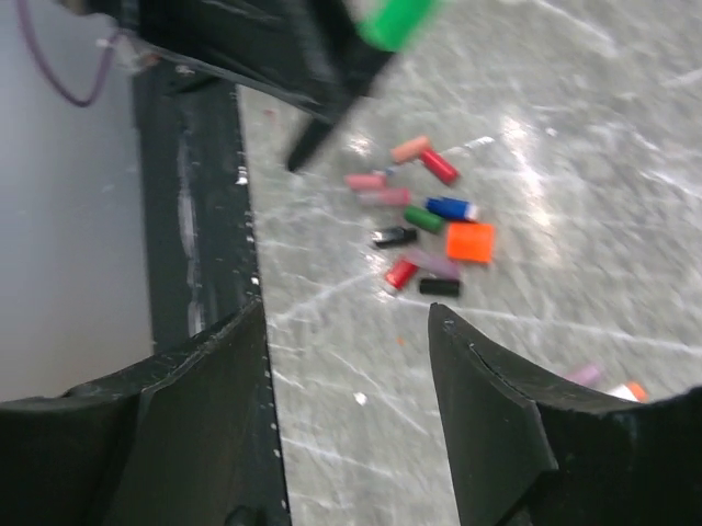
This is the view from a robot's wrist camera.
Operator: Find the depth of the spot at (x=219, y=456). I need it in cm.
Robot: Maybe 10.8 centimetres.
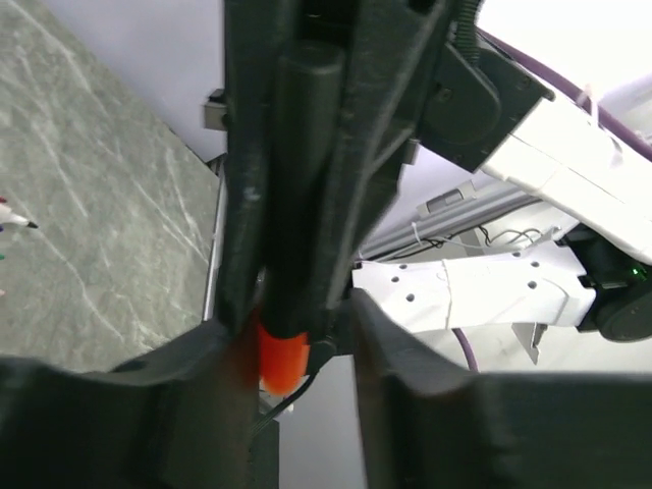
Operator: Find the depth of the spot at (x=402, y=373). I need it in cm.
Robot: Maybe 7.0 centimetres.
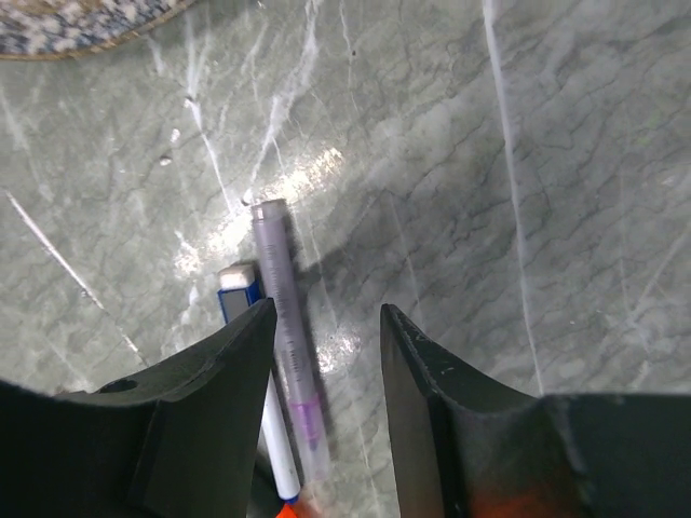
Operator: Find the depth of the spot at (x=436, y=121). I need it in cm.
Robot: Maybe 14.5 centimetres.
